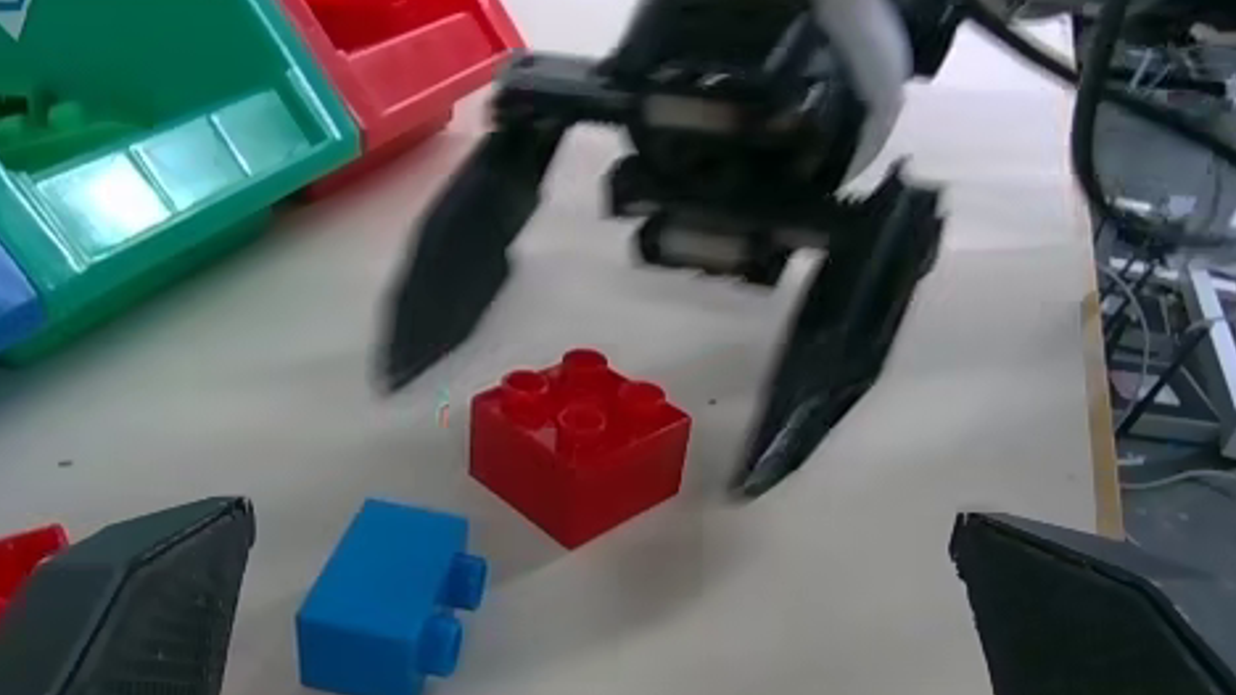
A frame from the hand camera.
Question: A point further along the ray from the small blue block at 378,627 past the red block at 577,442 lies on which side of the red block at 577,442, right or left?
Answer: Right.

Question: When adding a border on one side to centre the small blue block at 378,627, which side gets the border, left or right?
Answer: Left.

